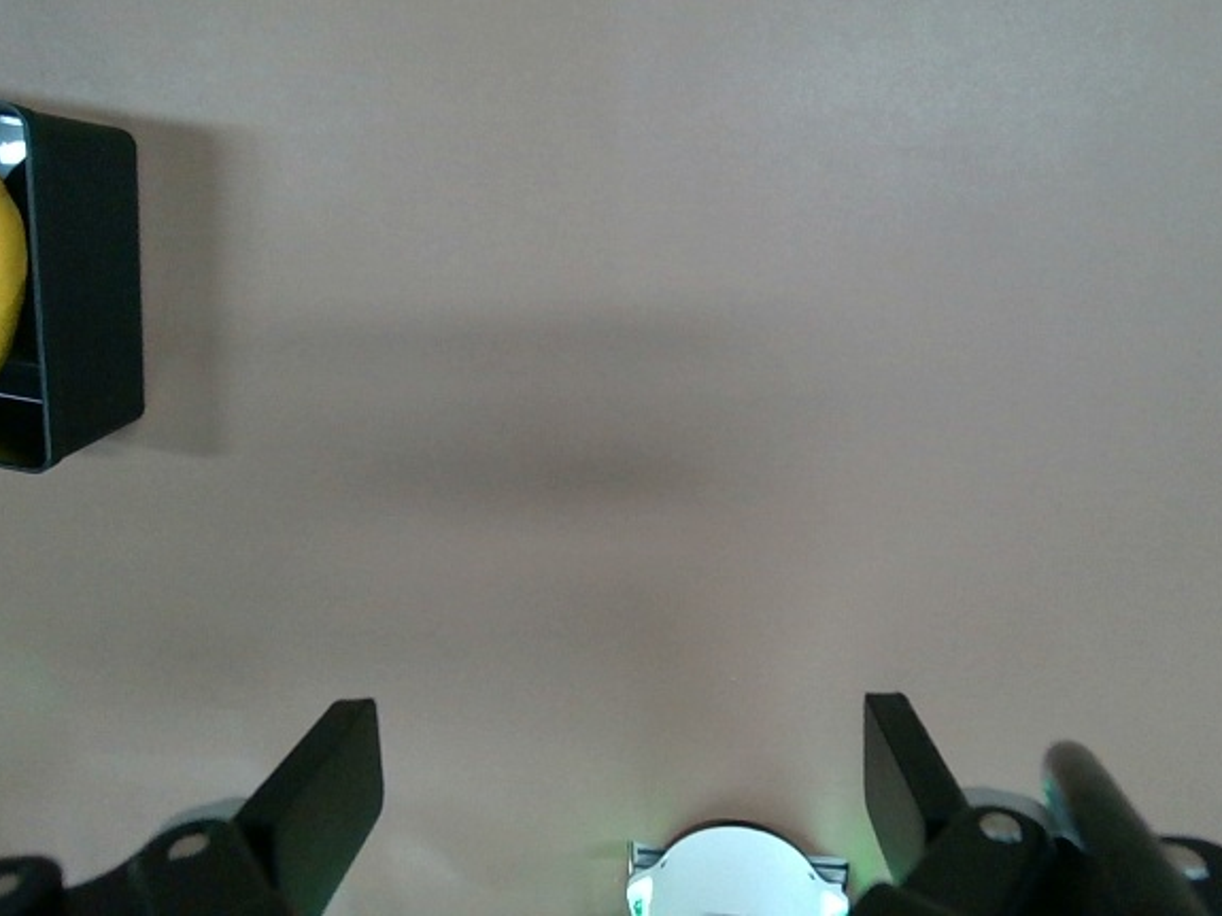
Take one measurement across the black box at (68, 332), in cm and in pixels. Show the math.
Real size ≈ 22.3 cm
Edge pixels: (68, 120), (68, 453)
Apparent size = 453 − 120 = 333 px
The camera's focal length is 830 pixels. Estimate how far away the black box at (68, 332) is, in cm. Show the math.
Distance = focal length × real size ÷ apparent size = 830 × 22.3 ÷ 333 = 55.6 cm
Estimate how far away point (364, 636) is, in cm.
68.3
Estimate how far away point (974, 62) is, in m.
0.52
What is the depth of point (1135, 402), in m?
0.57
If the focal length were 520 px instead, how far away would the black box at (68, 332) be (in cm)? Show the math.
Distance = focal length × real size ÷ apparent size = 520 × 22.3 ÷ 333 = 34.8 cm
